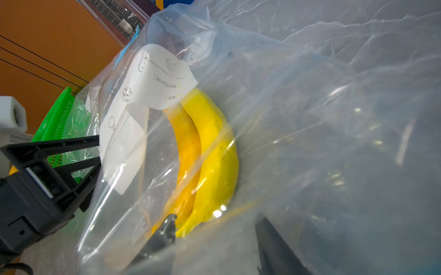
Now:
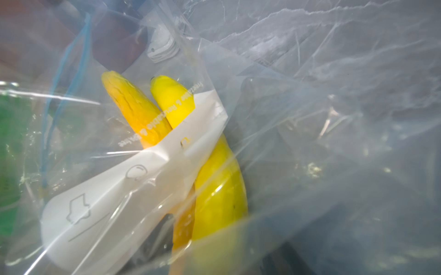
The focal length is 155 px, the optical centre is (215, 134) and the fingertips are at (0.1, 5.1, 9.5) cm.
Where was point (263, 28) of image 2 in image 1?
[298, 39]
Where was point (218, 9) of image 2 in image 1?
[253, 22]
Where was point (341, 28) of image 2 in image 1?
[377, 39]
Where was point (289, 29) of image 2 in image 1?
[325, 40]
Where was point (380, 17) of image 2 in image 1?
[418, 30]
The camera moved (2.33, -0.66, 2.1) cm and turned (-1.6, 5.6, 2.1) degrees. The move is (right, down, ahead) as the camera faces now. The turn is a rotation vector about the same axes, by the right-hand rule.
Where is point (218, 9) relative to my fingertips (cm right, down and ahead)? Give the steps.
In image 1: (253, 22)
Lens distortion: small
Without the rotation = (253, 22) rotated by (1.6, -5.6, -2.1) degrees = (234, 16)
Disparity in x = 234 − 218 = 16 px
Pixels from centre = 234 − 215 = 19 px
Depth = (focal length × move right − pixels from centre × move ahead) ÷ disparity = (155 × 2.33 − 19 × 2.1) ÷ 16 = (361.15 − 39.9) ÷ 16 = 321.25 ÷ 16 = 20.1 cm
Right of the camera ≈ 0.4 cm
Down from the camera ≈ -15.2 cm
Offset = (right, down, depth) − fingertips = (0.4, -15.2, 20.1) − (0.1, 5.1, 9.5) = (0.3, -20.3, 10.6) cm
Between the fingers? no
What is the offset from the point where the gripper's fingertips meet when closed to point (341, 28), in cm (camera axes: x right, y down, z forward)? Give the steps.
In image 1: (377, 39)
Lens distortion: small
Without the rotation = (377, 39) rotated by (1.6, -5.6, -2.1) degrees = (347, 37)
Disparity in y = 37 − 28 = 9 px, too small to triangulate
Estimated depth ≈ 11.6 cm
Right of the camera ≈ 9.5 cm
Down from the camera ≈ -7.5 cm
Offset = (right, down, depth) − fingertips = (9.5, -7.5, 11.6) − (0.1, 5.1, 9.5) = (9.4, -12.6, 2.1) cm
Between the fingers? no
